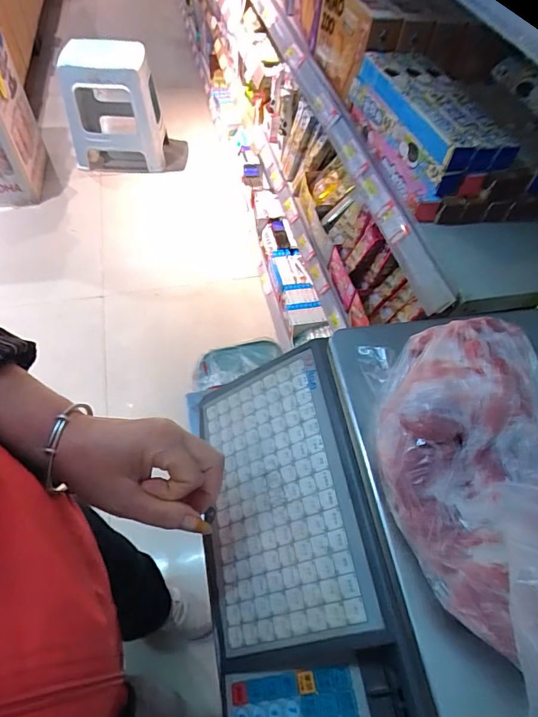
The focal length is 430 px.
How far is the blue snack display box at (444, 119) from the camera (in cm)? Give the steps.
Edge pixels: (365, 54), (489, 173)
Real span ≈ 28.5 cm
Span in the image = √((489 − 365)² + (173 − 54)²) = 172 px
Distance = focal length × real span / span in the image = 430 × 28.5 / 172 = 71.2 cm
